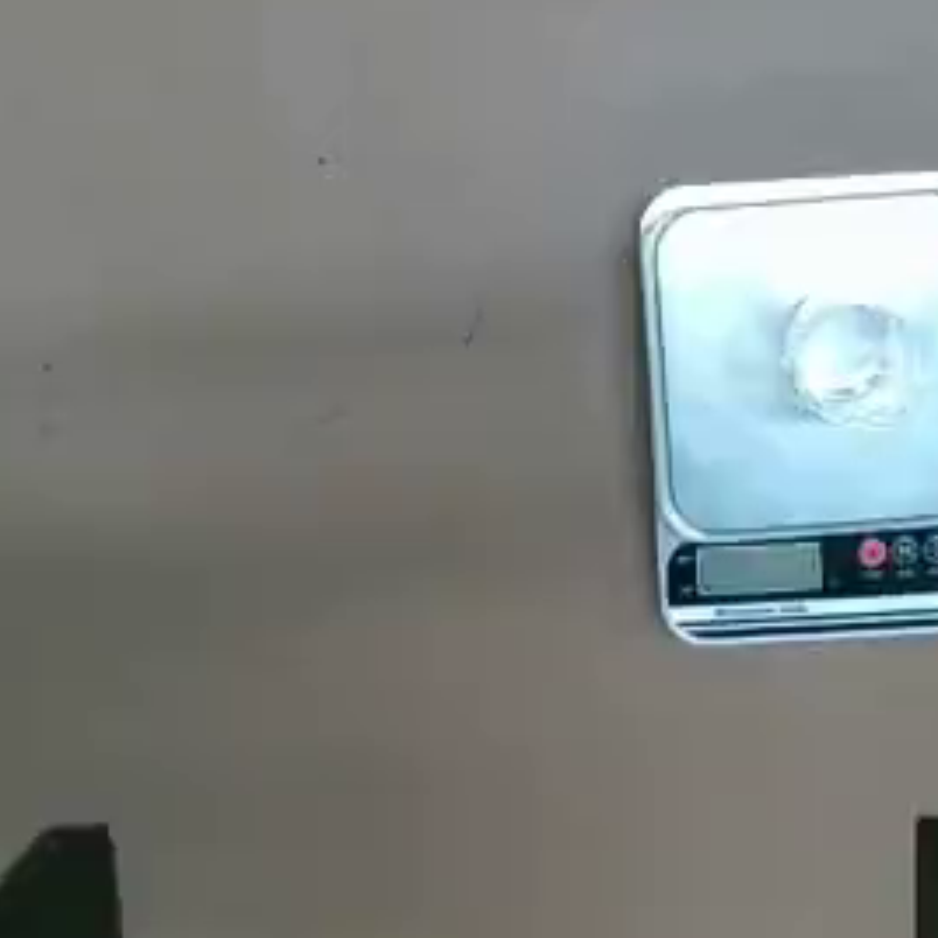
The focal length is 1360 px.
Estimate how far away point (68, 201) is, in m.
0.596
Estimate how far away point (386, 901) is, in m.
0.637
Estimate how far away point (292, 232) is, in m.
0.597
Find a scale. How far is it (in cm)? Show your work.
Pixel: (813, 302)
Edge pixels: (809, 178), (832, 636)
Span in pixels = sqrt((832 - 809)**2 + (636 - 178)**2) = 459 px
Physical span ~ 20.1 cm
Distance = focal length * physical span / span in pixels = 1360 * 20.1 / 459 = 59.6 cm
